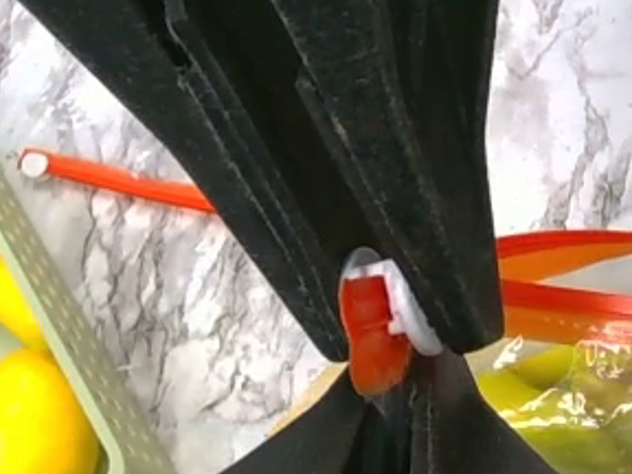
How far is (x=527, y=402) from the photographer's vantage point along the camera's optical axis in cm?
17.5

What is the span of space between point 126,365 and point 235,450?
79mm

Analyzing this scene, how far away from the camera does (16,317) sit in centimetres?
46.0

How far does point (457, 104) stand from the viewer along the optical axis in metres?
0.112

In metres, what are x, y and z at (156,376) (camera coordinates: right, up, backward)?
(-0.081, -0.072, -0.464)

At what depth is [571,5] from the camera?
48.3 cm

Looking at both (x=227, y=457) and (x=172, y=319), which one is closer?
(x=227, y=457)

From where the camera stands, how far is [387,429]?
9.7 cm

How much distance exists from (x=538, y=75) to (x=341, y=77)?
1.346ft

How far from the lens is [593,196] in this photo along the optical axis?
435 millimetres

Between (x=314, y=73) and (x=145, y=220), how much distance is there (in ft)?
1.399

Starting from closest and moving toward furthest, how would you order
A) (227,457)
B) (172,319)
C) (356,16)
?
1. (356,16)
2. (227,457)
3. (172,319)

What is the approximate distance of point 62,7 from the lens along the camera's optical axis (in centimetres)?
8.9

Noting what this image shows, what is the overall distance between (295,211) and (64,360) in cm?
31.0

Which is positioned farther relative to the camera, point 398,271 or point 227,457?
point 227,457

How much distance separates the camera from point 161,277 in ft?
1.597

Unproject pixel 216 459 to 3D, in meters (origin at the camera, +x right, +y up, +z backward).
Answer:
(-0.048, -0.110, -0.438)

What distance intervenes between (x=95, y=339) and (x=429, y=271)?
0.394 meters

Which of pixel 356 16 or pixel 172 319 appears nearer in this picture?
pixel 356 16

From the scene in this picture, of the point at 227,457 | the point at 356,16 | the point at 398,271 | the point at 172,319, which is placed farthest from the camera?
the point at 172,319

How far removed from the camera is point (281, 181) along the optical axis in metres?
0.099

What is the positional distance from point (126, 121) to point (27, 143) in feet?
0.204

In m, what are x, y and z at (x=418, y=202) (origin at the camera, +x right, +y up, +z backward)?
(0.012, 0.004, -0.097)
